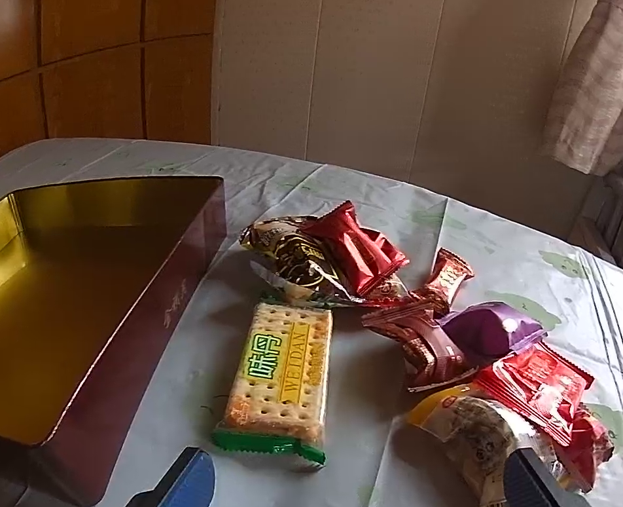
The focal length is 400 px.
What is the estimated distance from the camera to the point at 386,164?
1.384 metres

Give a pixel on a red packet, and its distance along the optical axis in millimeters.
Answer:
[537,390], 189 millimeters

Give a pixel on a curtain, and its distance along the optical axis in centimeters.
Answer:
[596, 43], 74.6 centimeters

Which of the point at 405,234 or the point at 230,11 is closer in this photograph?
the point at 405,234

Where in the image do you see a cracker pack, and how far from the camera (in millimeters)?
(282,384), 201 millimeters

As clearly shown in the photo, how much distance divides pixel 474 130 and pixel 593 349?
1091 millimetres

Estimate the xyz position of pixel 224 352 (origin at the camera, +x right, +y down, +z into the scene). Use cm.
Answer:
(-5.5, 6.0, 24.1)

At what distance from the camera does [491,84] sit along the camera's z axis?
3.632 feet

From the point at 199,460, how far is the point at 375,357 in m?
0.164

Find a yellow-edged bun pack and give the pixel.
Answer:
(472, 443)

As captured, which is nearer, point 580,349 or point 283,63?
point 580,349

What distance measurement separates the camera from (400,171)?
4.515 ft

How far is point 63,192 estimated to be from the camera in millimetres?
365

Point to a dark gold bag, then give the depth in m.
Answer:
[295, 259], 0.282 m

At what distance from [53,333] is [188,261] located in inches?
4.63

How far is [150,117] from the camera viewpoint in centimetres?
121.7

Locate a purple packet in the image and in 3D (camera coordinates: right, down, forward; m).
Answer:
[488, 331], at (0.113, 0.047, 0.235)

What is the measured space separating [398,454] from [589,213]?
1.274 m

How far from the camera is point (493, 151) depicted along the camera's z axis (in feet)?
3.953

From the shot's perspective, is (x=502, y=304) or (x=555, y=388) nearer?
(x=555, y=388)

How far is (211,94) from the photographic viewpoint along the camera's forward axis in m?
1.491

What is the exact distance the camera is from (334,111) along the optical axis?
4.477 ft

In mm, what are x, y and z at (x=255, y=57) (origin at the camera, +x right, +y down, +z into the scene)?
(-220, -734, 1367)
